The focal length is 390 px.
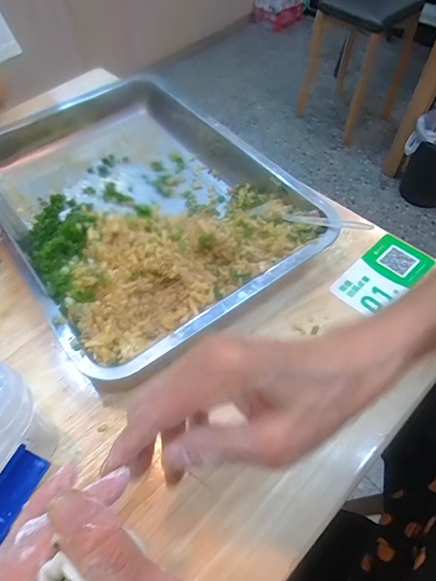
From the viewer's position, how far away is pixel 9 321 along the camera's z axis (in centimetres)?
38.8

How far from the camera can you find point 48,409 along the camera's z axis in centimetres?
33.4

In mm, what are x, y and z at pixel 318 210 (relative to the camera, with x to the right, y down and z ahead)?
(102, -80, 406)

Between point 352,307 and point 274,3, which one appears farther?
point 274,3

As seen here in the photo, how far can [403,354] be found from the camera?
0.707 feet

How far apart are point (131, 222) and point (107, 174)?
139 mm

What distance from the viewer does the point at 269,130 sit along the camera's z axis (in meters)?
1.760

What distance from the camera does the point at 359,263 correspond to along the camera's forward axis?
0.421 meters

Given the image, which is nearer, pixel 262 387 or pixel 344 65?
pixel 262 387

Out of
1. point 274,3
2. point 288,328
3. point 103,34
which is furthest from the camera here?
point 274,3

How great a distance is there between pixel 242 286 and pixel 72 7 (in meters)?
1.786

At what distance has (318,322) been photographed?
382 millimetres

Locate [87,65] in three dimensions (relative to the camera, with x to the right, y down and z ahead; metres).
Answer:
(-0.562, -0.965, 1.715)

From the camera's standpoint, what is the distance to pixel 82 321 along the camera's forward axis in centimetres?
33.6

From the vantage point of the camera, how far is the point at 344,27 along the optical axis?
5.838 feet

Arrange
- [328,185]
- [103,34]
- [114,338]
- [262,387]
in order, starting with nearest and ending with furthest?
[262,387], [114,338], [328,185], [103,34]

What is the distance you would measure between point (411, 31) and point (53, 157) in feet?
6.741

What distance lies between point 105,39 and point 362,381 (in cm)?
203.9

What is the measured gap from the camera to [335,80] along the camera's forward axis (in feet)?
6.249

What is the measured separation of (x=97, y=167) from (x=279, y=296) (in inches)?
11.81

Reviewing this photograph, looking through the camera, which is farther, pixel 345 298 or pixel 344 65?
pixel 344 65

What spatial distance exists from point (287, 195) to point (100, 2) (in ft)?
5.715

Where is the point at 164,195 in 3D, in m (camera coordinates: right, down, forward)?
(-0.066, -0.118, 0.490)
